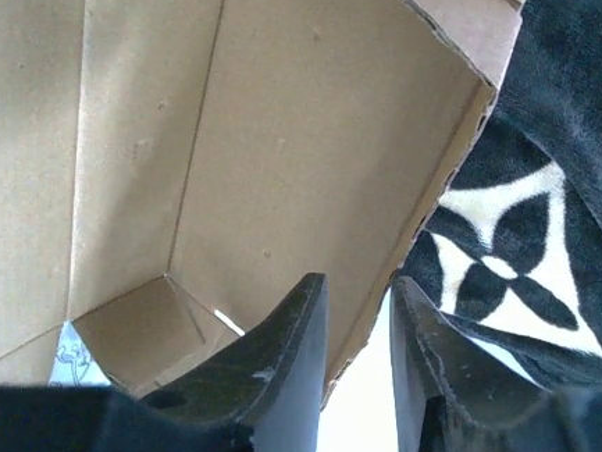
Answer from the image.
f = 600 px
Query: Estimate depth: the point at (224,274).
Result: 255 millimeters
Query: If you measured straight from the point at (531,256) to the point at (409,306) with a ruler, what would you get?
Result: 238 millimeters
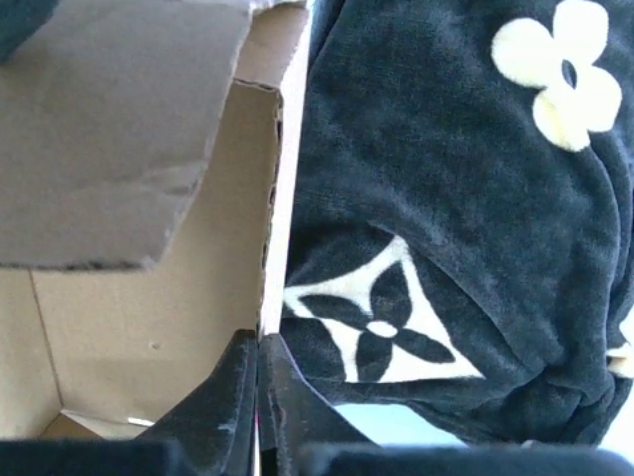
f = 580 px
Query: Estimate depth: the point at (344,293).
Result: 428 millimeters
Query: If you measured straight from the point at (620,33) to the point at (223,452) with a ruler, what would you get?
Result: 453 millimeters
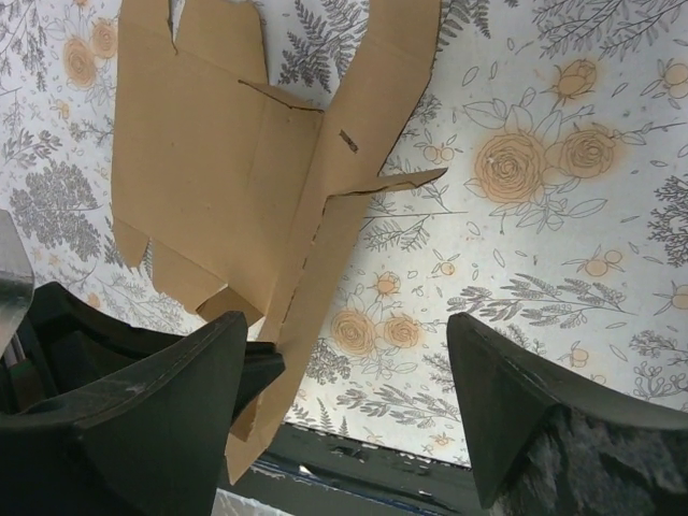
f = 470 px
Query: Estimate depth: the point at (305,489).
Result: 456 millimeters
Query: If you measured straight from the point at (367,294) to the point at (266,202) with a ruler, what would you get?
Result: 105 millimeters
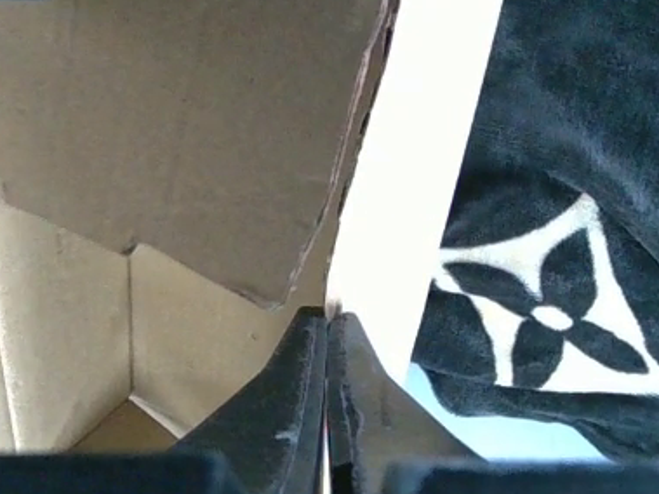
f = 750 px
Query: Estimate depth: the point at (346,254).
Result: 127 millimeters
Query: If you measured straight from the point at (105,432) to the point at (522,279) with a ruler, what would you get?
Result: 245 millimeters
